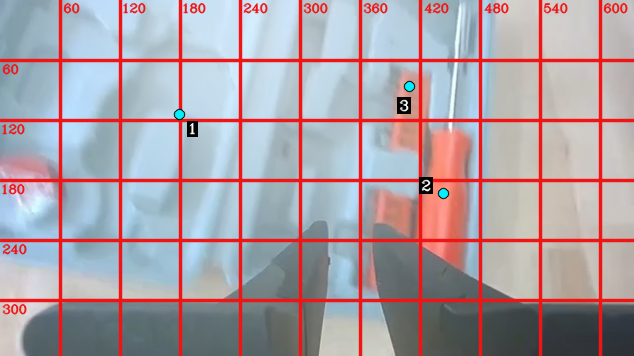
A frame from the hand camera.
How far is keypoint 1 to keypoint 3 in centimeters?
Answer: 13.1cm or so.
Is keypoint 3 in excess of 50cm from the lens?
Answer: no
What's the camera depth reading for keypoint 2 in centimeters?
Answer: It's 17.1cm away.
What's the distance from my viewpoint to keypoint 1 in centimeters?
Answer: The camera is 17.3cm from keypoint 1.
